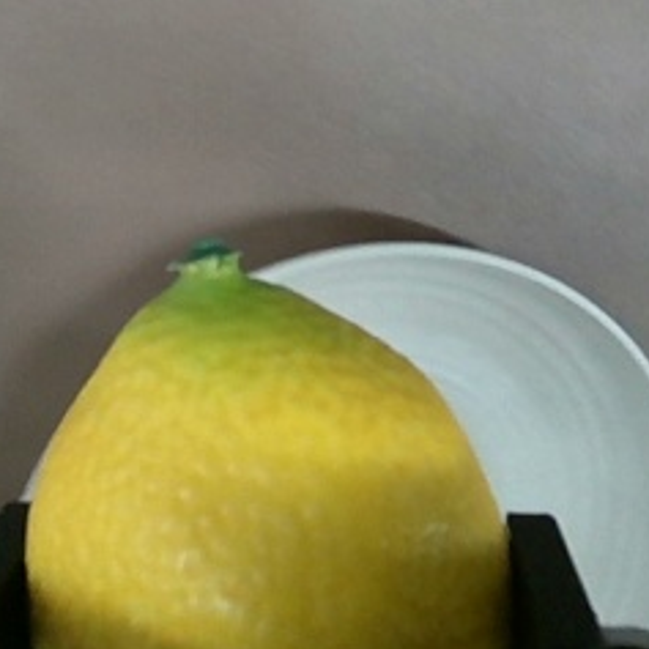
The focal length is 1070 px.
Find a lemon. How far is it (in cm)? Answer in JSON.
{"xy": [266, 535], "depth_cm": 12.2}
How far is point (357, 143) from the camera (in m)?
0.290
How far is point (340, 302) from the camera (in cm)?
28.8
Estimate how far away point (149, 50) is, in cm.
27.1
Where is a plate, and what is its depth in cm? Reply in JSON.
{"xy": [551, 390], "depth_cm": 30.6}
